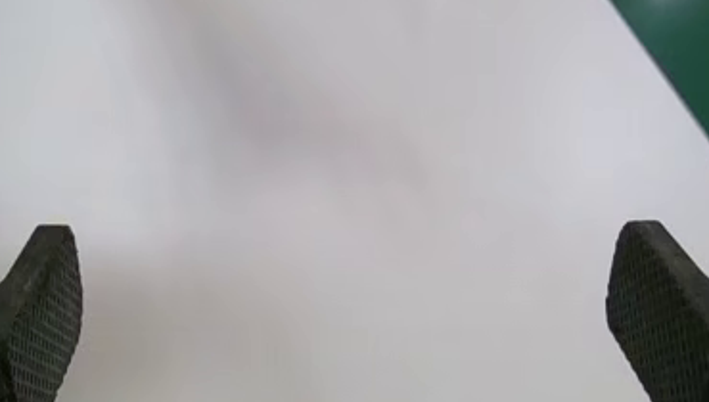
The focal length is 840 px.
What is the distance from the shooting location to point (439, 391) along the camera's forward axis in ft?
1.755

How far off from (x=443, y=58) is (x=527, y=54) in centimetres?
7.3

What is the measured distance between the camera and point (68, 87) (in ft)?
2.315

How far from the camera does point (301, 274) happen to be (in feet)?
1.937

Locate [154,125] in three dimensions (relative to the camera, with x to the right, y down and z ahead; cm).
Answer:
(-16.6, -6.2, 67.9)

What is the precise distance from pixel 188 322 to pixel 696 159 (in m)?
0.405

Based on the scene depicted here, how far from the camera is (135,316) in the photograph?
0.568 m

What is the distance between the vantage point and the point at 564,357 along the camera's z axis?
0.550 m

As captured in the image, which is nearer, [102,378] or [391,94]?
[102,378]

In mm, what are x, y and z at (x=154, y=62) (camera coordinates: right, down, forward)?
(-177, -122, 725)

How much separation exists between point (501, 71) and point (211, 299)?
31.9 centimetres

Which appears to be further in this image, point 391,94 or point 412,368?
point 391,94

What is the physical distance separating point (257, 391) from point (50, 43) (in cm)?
39.8

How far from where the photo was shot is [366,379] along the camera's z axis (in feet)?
1.771

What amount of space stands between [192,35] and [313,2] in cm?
11.6

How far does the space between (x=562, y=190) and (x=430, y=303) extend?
0.145 meters

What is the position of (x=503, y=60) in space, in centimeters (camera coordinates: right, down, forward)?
(12.6, -12.1, 72.9)

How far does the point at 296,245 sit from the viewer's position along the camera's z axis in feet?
1.988

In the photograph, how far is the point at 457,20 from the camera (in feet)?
2.500

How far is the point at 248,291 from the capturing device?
0.581 m
